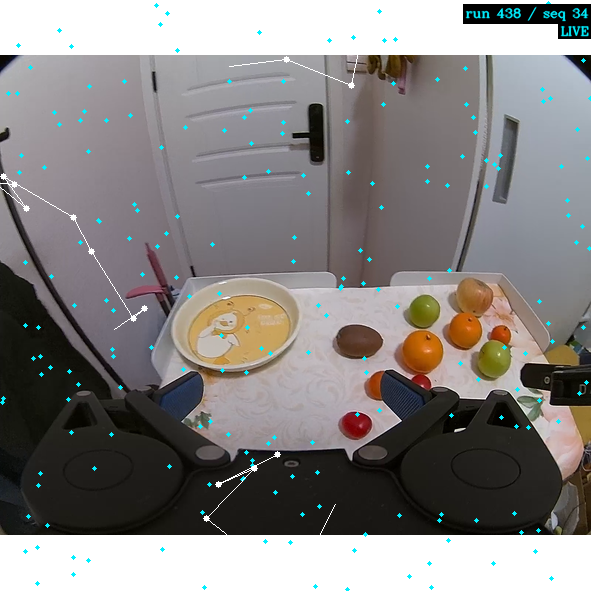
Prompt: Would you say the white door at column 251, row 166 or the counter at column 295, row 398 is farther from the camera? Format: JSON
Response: {"result": "white door"}

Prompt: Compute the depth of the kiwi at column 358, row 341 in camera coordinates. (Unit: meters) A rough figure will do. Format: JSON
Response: {"result_m": 0.36}

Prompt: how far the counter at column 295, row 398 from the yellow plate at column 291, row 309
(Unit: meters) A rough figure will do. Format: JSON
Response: {"result_m": 0.15}

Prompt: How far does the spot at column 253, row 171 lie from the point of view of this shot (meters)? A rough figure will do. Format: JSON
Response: {"result_m": 1.14}

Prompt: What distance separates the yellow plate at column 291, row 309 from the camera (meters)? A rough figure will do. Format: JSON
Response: {"result_m": 0.44}

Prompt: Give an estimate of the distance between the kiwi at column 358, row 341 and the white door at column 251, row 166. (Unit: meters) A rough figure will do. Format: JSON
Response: {"result_m": 1.06}

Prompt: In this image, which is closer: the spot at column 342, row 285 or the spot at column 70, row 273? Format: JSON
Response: {"result": "spot at column 70, row 273"}

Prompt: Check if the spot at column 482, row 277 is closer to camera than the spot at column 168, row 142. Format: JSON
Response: {"result": true}

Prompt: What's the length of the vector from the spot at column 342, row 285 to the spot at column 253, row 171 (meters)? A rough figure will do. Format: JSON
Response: {"result_m": 0.79}

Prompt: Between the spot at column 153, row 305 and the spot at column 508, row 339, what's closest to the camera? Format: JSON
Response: {"result": "spot at column 508, row 339"}

